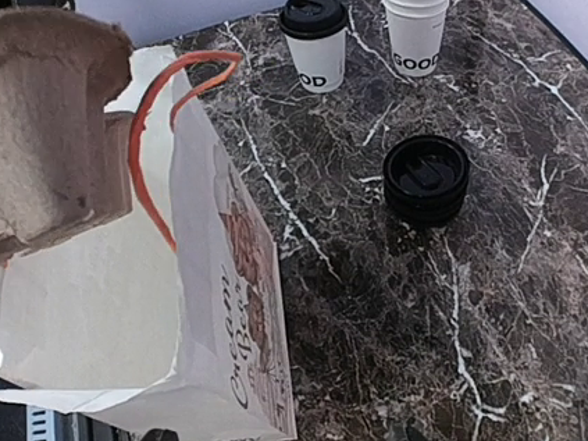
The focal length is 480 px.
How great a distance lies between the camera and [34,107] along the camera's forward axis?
9.5cm

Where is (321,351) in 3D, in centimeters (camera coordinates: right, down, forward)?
(2.7, 12.6, 44.8)

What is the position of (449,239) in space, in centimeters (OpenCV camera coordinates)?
(16.6, 2.1, 49.1)

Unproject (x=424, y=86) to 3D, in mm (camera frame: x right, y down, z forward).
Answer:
(181, -183, 623)

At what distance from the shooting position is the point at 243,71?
695 millimetres

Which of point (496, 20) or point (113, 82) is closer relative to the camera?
point (113, 82)

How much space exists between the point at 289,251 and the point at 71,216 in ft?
1.335

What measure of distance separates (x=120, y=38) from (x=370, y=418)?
38.9 centimetres

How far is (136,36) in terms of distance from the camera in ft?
2.652

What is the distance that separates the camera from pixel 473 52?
0.652 m

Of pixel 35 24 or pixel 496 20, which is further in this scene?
pixel 496 20

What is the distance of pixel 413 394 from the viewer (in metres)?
0.410

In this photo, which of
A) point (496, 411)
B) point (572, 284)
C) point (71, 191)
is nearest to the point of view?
point (71, 191)

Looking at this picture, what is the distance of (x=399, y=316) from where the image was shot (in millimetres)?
455

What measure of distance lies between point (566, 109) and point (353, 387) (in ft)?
1.517

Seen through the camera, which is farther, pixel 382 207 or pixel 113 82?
pixel 382 207

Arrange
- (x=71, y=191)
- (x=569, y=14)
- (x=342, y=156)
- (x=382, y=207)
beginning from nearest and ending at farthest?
(x=71, y=191)
(x=382, y=207)
(x=342, y=156)
(x=569, y=14)

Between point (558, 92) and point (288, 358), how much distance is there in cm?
50.9

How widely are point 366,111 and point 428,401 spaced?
0.372 metres

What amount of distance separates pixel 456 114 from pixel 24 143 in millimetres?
574

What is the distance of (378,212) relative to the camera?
523mm

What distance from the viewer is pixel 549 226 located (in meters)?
0.479

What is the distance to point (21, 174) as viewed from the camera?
0.100 metres
